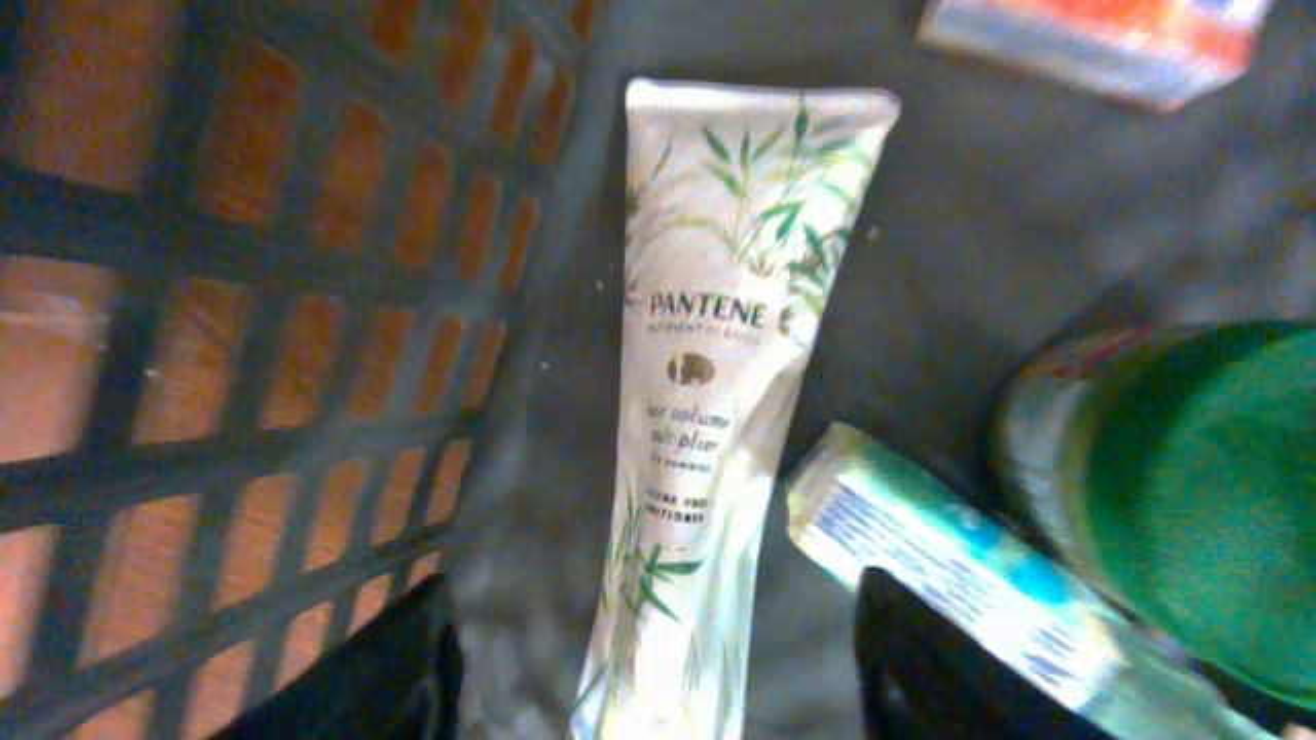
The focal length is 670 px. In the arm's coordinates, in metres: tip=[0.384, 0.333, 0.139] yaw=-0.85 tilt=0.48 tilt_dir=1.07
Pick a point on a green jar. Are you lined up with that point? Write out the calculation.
Green jar: pixel (1154, 432)
Going straight down, the gripper lands at: (721, 478)
Error right in the picture ≈ 0.079 m
Error up in the picture ≈ 0.024 m
Picture right, in the arm's axes = (cos(yaw), sin(yaw)) = (cos(-0.85), sin(-0.85)) = (0.660, -0.751)
Picture up, in the arm's axes = (-sin(yaw), cos(yaw)) = (0.751, 0.660)
Move = error right × picture right + error up × picture up = 0.079 × (0.660, -0.751) + 0.024 × (0.751, 0.660) = (0.070, -0.043) m
Target = tip + move = (0.384, 0.333) + (0.070, -0.043) = (0.454, 0.290) m
Distance to move = √(0.070² + (-0.043)²) = 0.082 m
Lined up (within 0.02 m)? 0.082 ≥ 0.02, so no
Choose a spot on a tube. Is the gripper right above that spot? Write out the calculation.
Tube: pixel (751, 157)
Going straight down, the gripper lands at: (721, 478)
Error right in the picture ≈ 0.009 m
Error up in the picture ≈ 0.091 m
Picture right, in the arm's axes = (cos(yaw), sin(yaw)) = (cos(-0.85), sin(-0.85)) = (0.660, -0.751)
Picture up, in the arm's axes = (-sin(yaw), cos(yaw)) = (0.751, 0.660)
Move = error right × picture right + error up × picture up = 0.009 × (0.660, -0.751) + 0.091 × (0.751, 0.660) = (0.074, 0.053) m
Target = tip + move = (0.384, 0.333) + (0.074, 0.053) = (0.458, 0.386) m
Distance to move = √(0.074² + 0.053²) = 0.091 m
Lined up (within 0.02 m)? 0.091 ≥ 0.02, so no
